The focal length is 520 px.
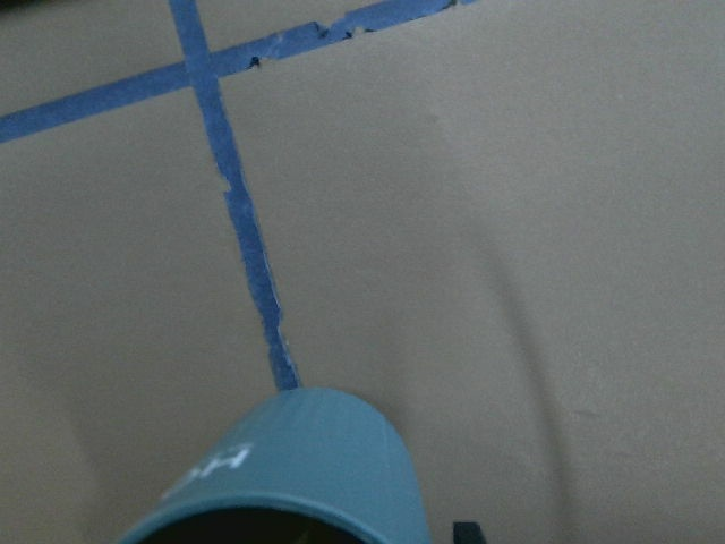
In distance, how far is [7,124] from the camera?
19.9 centimetres

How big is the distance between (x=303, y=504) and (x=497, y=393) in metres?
0.094

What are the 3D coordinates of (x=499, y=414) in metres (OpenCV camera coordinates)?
(0.051, 0.054, 0.198)

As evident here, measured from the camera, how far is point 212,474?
14.9cm

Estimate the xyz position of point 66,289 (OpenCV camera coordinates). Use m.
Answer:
(-0.114, 0.007, 0.201)

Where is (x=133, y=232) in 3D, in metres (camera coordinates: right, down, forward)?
(-0.088, -0.014, 0.199)

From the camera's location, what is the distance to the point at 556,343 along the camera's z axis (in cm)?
19.7

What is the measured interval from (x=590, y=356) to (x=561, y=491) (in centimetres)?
5.2

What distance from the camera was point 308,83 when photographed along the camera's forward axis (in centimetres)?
19.6

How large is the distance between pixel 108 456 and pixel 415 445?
118 millimetres

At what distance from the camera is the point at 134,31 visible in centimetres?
19.7

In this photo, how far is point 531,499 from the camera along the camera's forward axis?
198mm

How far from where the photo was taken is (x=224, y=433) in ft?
0.653

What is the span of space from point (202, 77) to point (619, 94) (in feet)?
0.510

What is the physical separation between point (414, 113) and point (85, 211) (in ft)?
0.426

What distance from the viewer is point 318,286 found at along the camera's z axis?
7.81 inches

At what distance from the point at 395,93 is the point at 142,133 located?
97 mm

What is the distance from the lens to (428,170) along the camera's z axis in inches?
7.73
